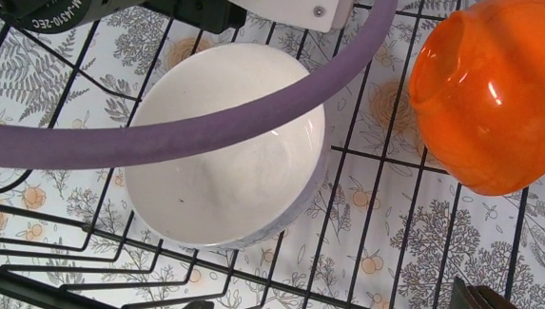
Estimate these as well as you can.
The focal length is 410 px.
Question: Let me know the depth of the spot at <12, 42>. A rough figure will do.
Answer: Approximately 39 cm.

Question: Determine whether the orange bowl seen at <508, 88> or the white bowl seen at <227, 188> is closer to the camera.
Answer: The orange bowl is closest.

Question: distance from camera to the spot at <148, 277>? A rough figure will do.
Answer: It's roughly 30 cm from the lens.

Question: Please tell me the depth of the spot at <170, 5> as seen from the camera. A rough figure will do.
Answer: Maybe 25 cm.

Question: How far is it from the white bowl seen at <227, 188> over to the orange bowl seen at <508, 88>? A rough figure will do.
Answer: It comes to 18 cm.

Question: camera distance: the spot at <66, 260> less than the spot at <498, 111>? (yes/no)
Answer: no

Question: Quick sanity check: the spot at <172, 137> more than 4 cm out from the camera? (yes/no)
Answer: yes

